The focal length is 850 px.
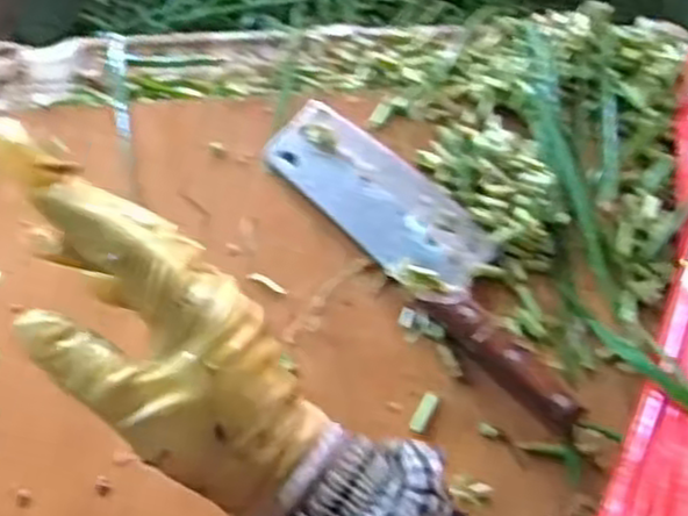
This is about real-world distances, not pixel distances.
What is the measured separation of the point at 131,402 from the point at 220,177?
0.328 m

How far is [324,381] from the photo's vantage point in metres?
0.543

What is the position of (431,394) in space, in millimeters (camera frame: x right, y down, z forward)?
(55, 88, 537)

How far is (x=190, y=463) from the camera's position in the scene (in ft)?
0.977

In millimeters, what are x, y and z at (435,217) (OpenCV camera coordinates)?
(62, -25, 602)

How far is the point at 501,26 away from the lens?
2.293ft

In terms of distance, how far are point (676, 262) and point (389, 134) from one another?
216 millimetres

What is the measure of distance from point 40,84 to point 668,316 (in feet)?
1.564

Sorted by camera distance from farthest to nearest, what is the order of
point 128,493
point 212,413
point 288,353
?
point 288,353, point 128,493, point 212,413

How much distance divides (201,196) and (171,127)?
60 mm

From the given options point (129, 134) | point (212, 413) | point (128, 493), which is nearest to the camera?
point (212, 413)

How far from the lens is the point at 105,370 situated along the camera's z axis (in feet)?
0.974

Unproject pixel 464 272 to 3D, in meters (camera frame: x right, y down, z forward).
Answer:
(0.078, 0.012, 0.573)

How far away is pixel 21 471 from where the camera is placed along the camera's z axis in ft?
1.605

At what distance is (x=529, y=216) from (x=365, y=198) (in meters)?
0.112

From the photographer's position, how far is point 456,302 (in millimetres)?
556

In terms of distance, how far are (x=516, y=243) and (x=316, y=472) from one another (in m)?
0.319

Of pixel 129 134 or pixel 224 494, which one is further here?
pixel 129 134

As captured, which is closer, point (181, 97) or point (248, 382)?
point (248, 382)

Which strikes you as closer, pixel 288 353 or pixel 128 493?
pixel 128 493

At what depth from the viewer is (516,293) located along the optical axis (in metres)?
0.581

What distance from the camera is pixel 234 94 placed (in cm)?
64.9

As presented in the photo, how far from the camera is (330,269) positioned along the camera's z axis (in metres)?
0.581
